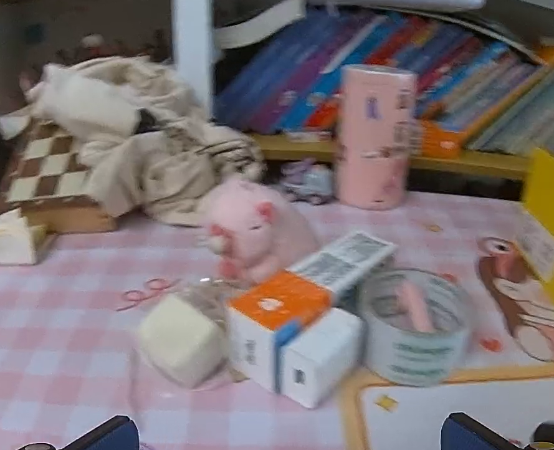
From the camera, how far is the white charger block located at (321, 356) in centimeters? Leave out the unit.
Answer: 26.4
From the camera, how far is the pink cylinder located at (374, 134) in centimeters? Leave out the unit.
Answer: 50.9
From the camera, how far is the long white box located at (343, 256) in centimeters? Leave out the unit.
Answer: 34.4
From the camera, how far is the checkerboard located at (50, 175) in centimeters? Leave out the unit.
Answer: 48.2
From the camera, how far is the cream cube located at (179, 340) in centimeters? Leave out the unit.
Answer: 29.0
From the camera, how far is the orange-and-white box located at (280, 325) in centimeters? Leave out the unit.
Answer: 27.3
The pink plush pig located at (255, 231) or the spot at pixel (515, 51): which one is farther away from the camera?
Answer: spot at pixel (515, 51)
